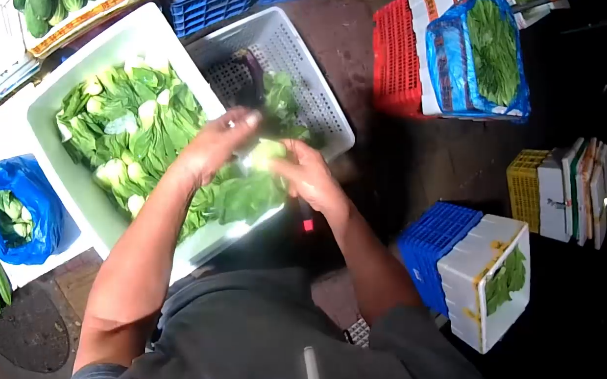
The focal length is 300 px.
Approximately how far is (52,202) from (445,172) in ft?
6.32

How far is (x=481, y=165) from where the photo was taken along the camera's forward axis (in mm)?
1888

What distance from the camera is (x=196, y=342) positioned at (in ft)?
0.96

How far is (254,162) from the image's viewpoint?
1.536 feet

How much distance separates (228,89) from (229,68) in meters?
0.10

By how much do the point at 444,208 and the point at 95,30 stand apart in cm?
184.8

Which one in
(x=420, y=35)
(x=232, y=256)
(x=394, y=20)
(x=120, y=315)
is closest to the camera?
(x=120, y=315)

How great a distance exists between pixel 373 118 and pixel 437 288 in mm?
977

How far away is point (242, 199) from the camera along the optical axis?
46.9 cm

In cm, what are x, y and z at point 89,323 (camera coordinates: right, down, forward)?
(-24.1, 16.1, 25.5)

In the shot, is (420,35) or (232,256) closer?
(232,256)

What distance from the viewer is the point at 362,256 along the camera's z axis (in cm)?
45.3

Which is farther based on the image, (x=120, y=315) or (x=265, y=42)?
(x=265, y=42)

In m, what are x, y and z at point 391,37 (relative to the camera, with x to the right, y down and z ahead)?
(0.464, -0.755, 1.333)

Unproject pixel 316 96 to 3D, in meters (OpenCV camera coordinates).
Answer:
(0.056, -0.363, 1.137)

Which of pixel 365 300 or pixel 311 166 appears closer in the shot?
pixel 365 300

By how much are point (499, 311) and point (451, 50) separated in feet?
4.63

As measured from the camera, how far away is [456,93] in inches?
39.04

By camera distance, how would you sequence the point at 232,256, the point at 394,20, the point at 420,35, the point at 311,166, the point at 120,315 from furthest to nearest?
the point at 394,20 > the point at 420,35 > the point at 232,256 > the point at 311,166 > the point at 120,315

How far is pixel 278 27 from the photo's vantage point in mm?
987

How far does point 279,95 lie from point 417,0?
780 mm

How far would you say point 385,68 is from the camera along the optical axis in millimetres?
1402

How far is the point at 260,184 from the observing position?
46.5cm
